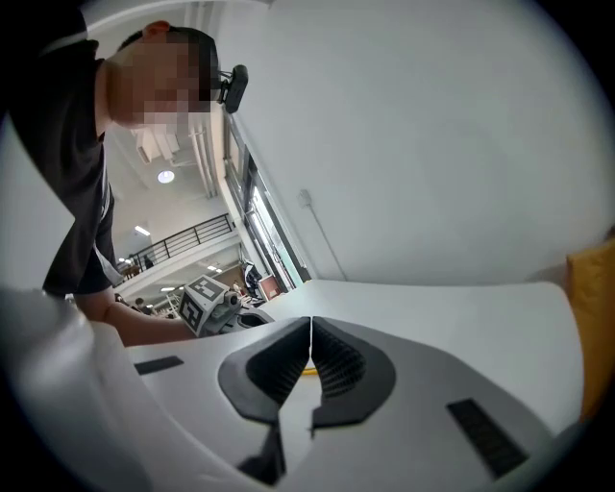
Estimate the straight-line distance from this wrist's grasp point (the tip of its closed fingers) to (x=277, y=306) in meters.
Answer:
0.819

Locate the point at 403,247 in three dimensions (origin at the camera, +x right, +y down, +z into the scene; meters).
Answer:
(0.352, 0.005, 0.482)

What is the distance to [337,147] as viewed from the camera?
1.742 ft

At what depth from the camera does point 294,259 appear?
2167 mm

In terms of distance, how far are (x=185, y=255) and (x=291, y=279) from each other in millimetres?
4427

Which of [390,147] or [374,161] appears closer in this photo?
[390,147]

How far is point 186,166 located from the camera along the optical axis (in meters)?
4.072

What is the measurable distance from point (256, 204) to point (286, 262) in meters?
1.362

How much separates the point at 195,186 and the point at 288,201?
6422 millimetres

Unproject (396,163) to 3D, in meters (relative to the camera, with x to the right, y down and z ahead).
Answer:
(0.282, -0.263, 0.385)

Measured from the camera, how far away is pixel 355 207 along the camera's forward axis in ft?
1.960

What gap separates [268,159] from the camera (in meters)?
1.020

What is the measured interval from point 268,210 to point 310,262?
1411 millimetres

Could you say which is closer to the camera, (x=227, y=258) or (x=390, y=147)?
(x=390, y=147)

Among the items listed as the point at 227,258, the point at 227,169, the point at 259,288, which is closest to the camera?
the point at 259,288

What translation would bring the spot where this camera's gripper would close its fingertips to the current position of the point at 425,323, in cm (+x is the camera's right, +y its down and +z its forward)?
(24.1, 10.1, 11.6)

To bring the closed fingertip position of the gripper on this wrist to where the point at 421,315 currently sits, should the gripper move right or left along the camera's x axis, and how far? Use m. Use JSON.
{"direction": "right", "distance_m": 0.252}

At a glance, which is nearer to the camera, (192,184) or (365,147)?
(365,147)

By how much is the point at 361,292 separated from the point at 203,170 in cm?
579.8

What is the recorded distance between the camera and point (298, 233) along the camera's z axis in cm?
110.3

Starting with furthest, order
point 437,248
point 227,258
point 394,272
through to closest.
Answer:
point 227,258 → point 394,272 → point 437,248

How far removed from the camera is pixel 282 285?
11.925ft

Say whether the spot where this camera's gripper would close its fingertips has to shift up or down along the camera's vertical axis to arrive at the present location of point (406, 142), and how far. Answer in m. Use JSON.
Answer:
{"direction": "up", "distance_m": 0.361}

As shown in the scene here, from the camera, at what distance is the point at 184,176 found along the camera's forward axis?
4428mm

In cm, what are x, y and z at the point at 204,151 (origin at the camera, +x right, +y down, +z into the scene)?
(-309.7, -283.5, 332.0)

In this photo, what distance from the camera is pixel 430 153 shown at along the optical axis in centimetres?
28.8

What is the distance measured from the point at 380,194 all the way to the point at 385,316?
40.5 centimetres
